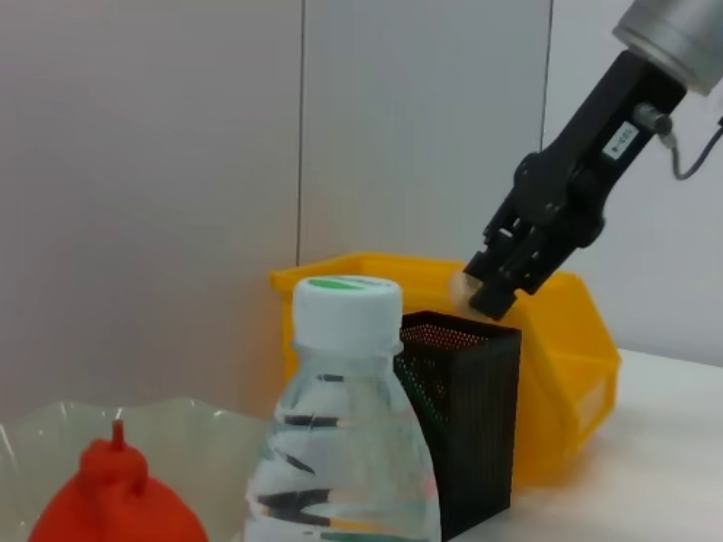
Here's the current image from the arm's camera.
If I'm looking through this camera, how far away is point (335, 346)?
The depth is 24.5 cm.

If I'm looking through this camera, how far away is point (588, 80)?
The depth is 94.9 cm.

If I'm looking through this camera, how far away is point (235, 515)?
The depth is 49.0 cm.

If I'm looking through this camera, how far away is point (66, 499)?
The depth is 40.6 cm.

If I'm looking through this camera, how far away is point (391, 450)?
The depth is 25.3 cm.

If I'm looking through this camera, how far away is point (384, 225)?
The depth is 76.8 cm.

